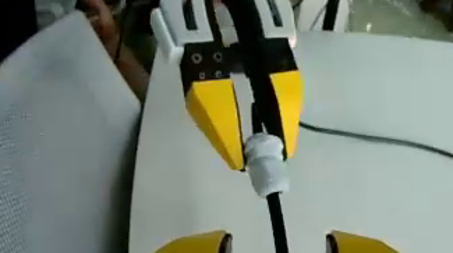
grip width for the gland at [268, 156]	1.9 cm
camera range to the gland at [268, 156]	14.2 cm
